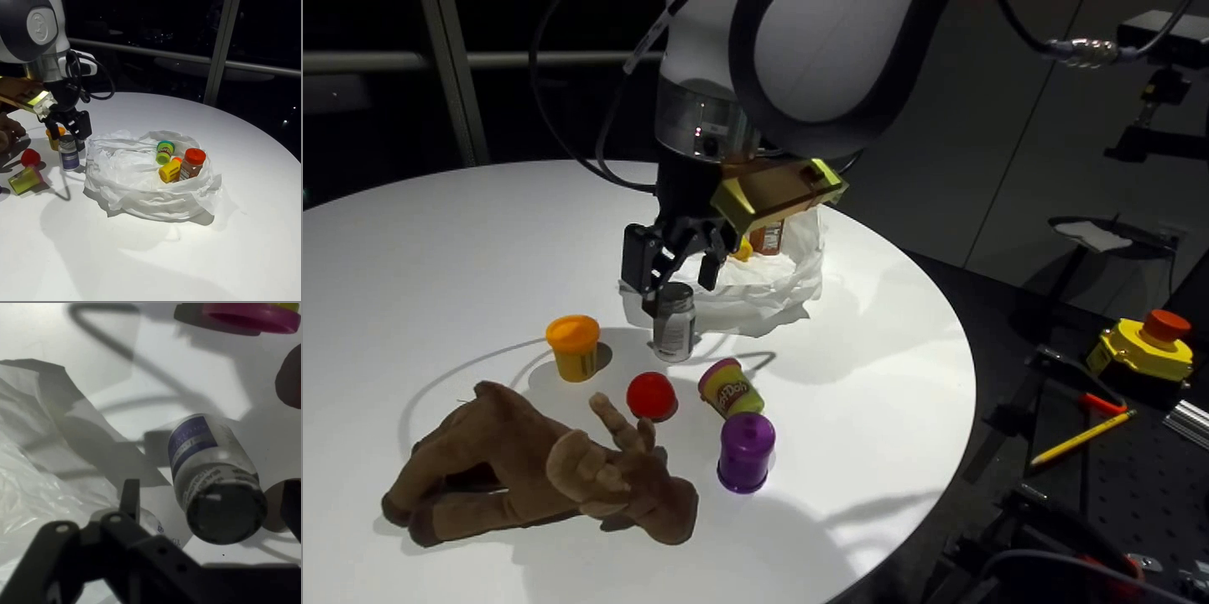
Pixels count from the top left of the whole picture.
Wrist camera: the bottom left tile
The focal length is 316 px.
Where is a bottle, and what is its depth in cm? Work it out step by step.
Pixel: (211, 453)
Edge pixels: (175, 497), (252, 461)
Apparent size = √((252 − 175)² + (497 − 461)²) = 85 px
True size ≈ 4.5 cm
Distance from the camera = focal length × true size / apparent size = 316 × 4.5 / 85 = 16.7 cm
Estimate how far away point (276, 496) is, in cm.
25.1
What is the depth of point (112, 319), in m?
0.191
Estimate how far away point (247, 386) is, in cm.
21.1
